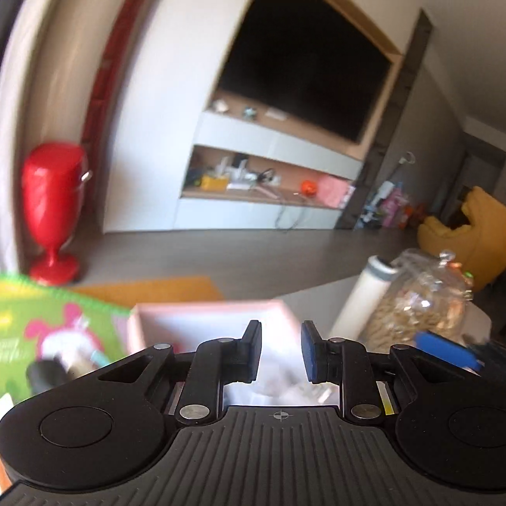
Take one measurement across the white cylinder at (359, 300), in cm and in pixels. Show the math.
True span: about 6.6 cm
Opposite edges: (349, 295), (375, 309)
Span in pixels = sqrt((375 - 349)^2 + (309 - 295)^2) = 30 px
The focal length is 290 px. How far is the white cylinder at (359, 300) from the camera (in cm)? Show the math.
Distance from the camera = focal length * true span / span in pixels = 290 * 6.6 / 30 = 63.8 cm
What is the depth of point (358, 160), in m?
2.652
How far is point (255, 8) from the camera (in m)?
1.276
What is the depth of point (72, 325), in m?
0.294
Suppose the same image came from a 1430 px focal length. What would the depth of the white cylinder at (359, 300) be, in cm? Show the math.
Distance from the camera = focal length * true span / span in pixels = 1430 * 6.6 / 30 = 314.6 cm
